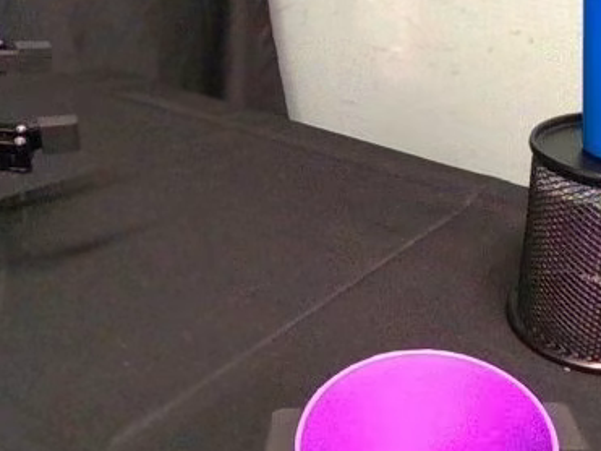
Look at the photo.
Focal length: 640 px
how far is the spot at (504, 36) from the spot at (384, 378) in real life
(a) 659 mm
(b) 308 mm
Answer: (a)
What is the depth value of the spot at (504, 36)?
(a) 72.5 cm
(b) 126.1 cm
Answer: (a)
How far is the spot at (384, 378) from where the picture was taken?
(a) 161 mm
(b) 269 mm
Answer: (a)
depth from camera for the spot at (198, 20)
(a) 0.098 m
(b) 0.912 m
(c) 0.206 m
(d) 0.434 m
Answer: (b)
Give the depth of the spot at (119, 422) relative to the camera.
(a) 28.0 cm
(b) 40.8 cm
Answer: (a)
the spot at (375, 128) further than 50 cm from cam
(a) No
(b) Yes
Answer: (b)
